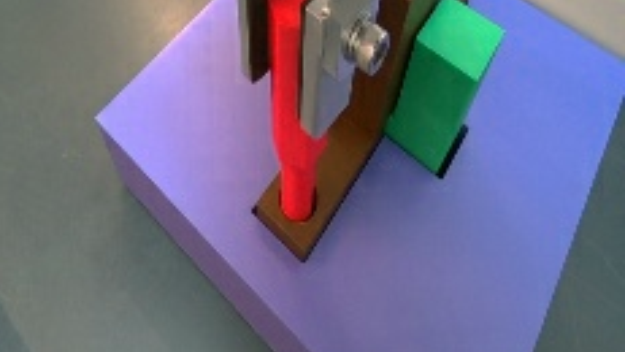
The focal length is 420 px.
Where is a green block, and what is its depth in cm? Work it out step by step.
Location: (455, 50)
Edges: (409, 68), (472, 98)
Size in pixels = sqrt((472 - 409)^2 + (98 - 68)^2) = 70 px
True size: about 3.0 cm
Depth = focal length * true size / size in pixels = 420 * 3.0 / 70 = 18.0 cm
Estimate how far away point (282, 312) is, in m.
0.19
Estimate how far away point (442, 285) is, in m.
0.20
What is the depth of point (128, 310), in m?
0.25
